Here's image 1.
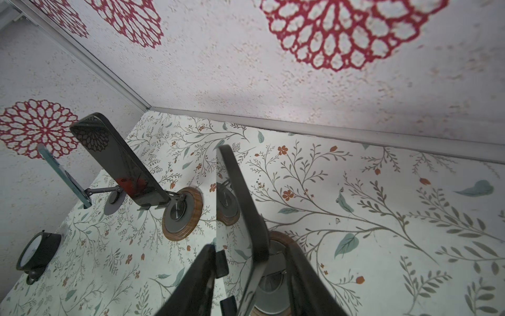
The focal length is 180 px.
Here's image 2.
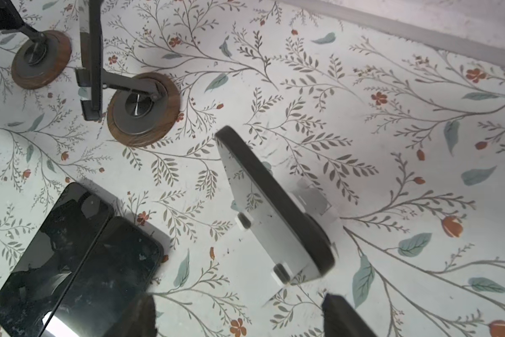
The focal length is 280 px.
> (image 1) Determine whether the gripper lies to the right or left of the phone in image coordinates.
Right
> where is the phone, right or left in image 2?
Left
